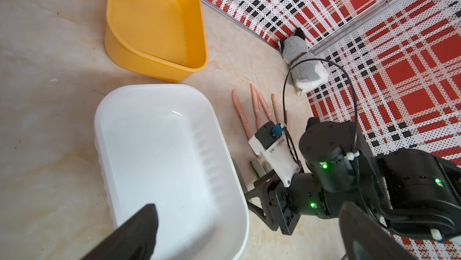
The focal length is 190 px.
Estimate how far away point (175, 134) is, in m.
0.33
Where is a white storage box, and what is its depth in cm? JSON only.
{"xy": [165, 159], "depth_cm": 29.8}
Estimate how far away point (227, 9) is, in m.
0.67
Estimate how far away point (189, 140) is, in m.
0.34
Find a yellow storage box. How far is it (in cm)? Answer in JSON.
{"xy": [155, 37], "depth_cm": 37.6}
